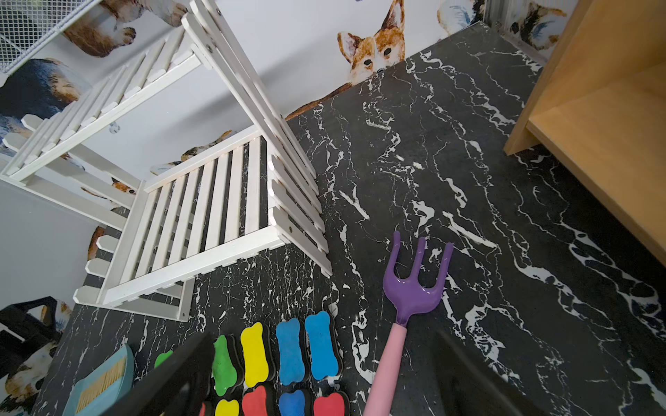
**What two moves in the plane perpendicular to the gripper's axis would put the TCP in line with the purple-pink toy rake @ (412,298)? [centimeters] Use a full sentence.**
Aligning the claw with the purple-pink toy rake @ (412,298) in the gripper's frame takes 11.0 centimeters right and 13.2 centimeters down.

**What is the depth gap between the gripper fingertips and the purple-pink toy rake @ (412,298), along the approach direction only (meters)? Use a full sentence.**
In the gripper's forward direction, the gap from the tips to the purple-pink toy rake @ (412,298) measures 0.152 meters.

